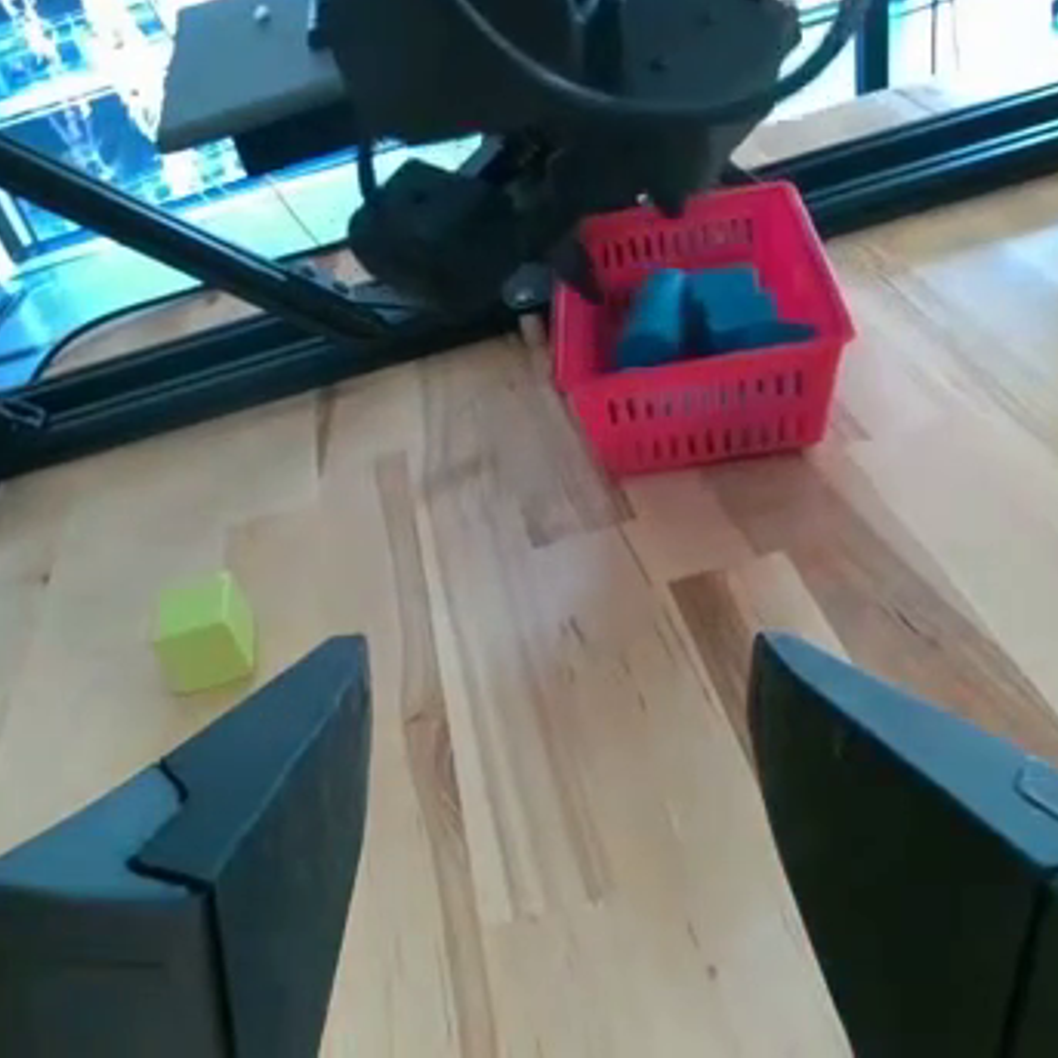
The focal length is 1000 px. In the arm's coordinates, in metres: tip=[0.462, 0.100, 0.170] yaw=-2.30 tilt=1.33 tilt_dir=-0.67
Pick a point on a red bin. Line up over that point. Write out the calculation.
Red bin: at (695, 325)
Going straight down, the gripper lands: below the image
Offset right in the image ~ 0.055 m
Offset up in the image ~ 0.340 m
Image right, in the arm's axes = (cos(yaw), sin(yaw)) = (cos(-2.30), sin(-2.30)) = (-0.666, -0.746)
Image up, in the arm's axes = (-sin(yaw), cos(yaw)) = (0.746, -0.666)
Move = offset right * image right + offset up * image up = 0.055 * (-0.666, -0.746) + 0.340 * (0.746, -0.666) = (0.217, -0.267) m
New position = tip + move = (0.462, 0.100) + (0.217, -0.267) = (0.679, -0.167) m
Distance to move = sqrt(0.217**2 + (-0.267)**2) = 0.344 m
Lined up before moving (within 0.02 m)? 0.344 >= 0.02, so no
